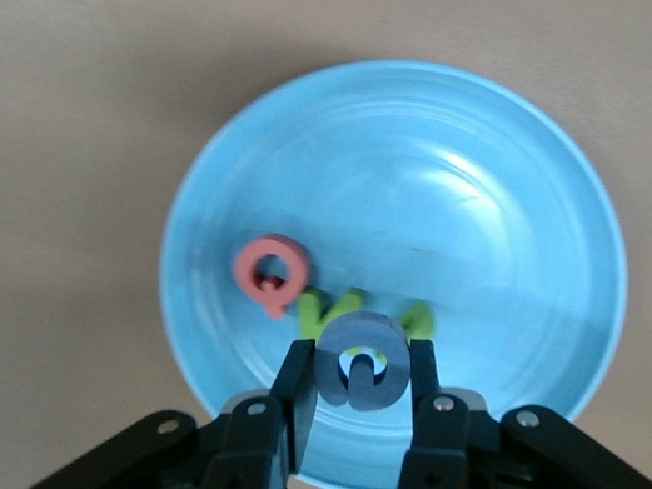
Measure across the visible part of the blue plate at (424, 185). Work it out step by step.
Real size ≈ 19.0 cm
Edge pixels: (166, 235), (622, 241)
Apparent size = √((622 − 166)² + (241 − 235)²) = 456 px
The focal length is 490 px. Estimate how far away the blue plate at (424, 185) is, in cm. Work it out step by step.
Depth = focal length × real size ÷ apparent size = 490 × 19.0 ÷ 456 = 20.4 cm
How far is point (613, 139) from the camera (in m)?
0.22
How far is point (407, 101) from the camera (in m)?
0.20
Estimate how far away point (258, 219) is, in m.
0.22
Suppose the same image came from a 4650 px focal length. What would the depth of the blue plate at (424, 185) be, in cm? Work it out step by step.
Depth = focal length × real size ÷ apparent size = 4650 × 19.0 ÷ 456 = 193.8 cm
